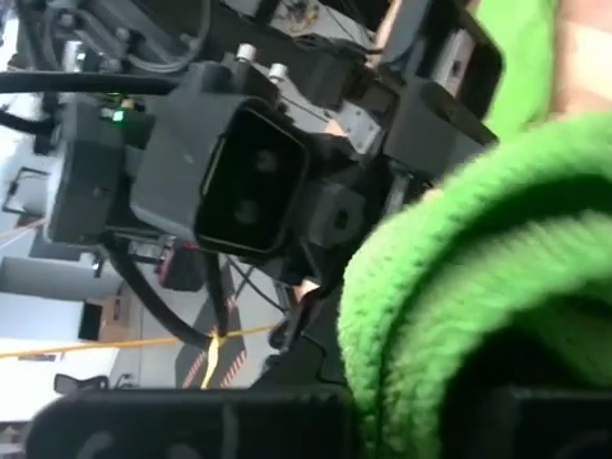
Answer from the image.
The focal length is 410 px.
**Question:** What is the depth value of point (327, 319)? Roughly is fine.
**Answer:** About 8 cm.

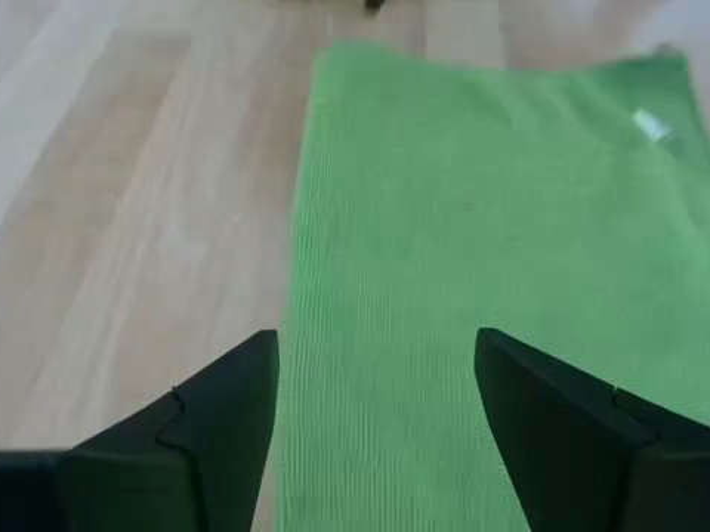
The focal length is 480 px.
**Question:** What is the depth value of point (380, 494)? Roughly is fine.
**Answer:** About 16 cm.

